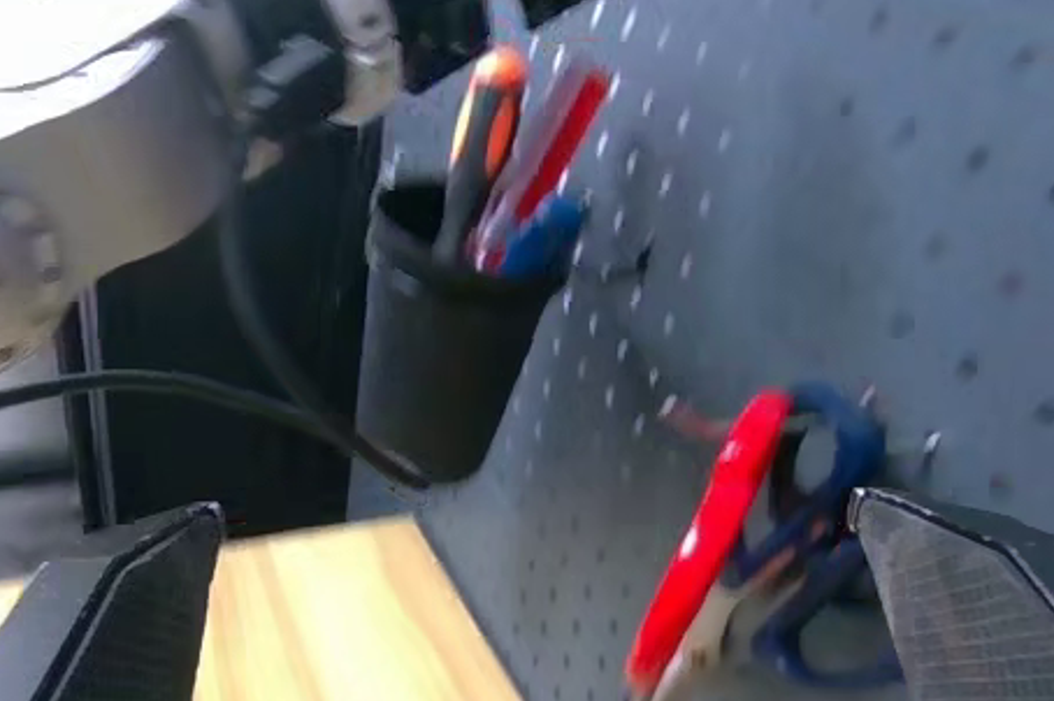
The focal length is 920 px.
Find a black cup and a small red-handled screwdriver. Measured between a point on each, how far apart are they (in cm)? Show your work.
Black cup: at (451, 333), depth ≈ 33.7 cm
Small red-handled screwdriver: at (486, 126), depth ≈ 34.9 cm
Gap across the image ≈ 8.2 cm
Depth gap = 34.9 - 33.7 = 1.2 cm
Total distance = sqrt(gap across the image^2 + depth gap^2) = sqrt(8.2^2 + 1.2^2) = 8.3 cm
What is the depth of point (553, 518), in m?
0.451
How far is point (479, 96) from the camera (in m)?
0.350
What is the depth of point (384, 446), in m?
0.387
